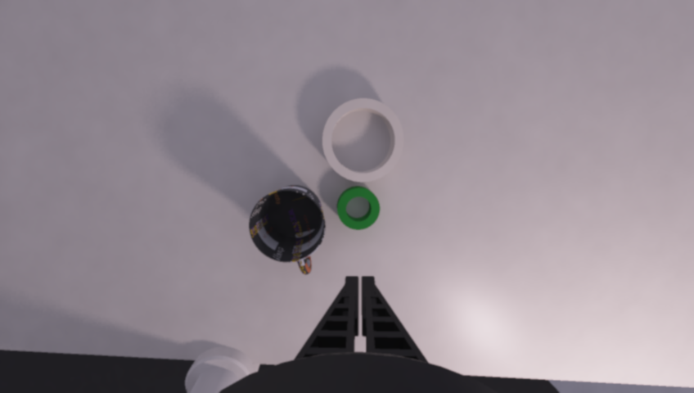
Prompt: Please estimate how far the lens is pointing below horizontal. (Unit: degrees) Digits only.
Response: 79

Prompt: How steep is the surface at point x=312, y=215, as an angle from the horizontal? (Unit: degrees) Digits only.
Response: 0

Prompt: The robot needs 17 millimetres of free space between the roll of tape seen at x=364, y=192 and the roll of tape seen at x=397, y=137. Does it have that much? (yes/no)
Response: no

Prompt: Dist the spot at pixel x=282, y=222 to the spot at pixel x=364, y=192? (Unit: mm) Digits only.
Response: 114

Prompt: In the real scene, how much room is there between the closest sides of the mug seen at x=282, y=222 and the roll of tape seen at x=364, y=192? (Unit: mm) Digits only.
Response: 18

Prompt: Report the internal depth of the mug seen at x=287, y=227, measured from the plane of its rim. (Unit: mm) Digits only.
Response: 66

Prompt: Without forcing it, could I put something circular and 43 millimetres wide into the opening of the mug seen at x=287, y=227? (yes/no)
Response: yes

